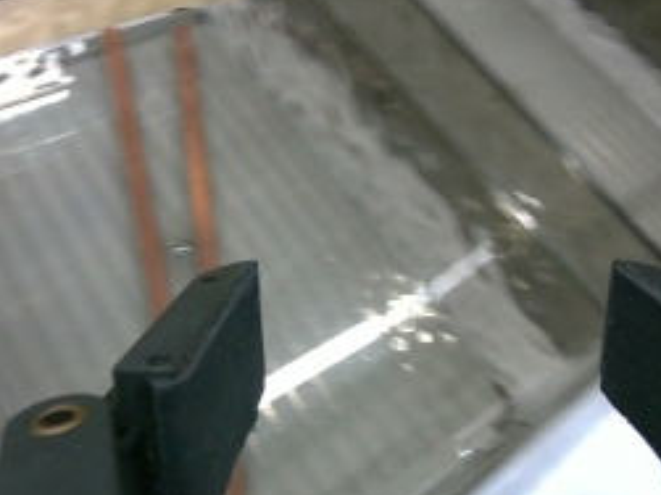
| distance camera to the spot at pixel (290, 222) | 24.5 cm |
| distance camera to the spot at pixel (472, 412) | 21.2 cm |
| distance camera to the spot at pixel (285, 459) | 19.6 cm |
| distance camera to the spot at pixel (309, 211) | 24.9 cm |
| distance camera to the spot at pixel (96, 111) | 26.4 cm |
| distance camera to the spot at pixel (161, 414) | 6.6 cm |
